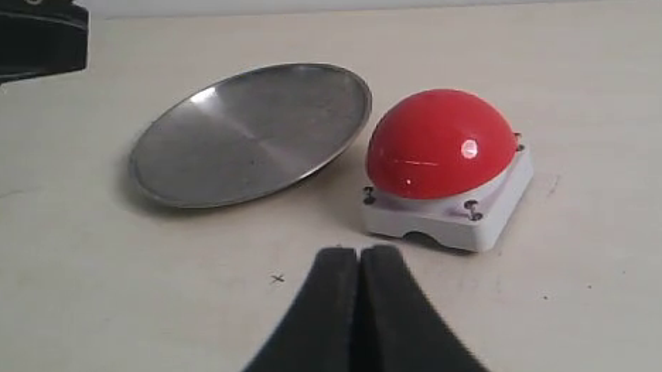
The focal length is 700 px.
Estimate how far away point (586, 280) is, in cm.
37.3
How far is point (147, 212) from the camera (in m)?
0.529
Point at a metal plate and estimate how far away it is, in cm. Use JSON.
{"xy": [251, 135], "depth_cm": 59.0}
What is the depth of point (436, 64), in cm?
62.8
